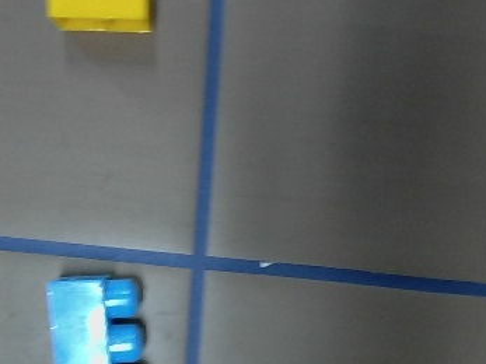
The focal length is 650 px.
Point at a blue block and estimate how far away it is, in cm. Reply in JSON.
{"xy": [93, 340], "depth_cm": 44.0}
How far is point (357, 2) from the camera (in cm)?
44.3
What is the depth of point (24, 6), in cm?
44.5
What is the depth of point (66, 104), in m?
0.45
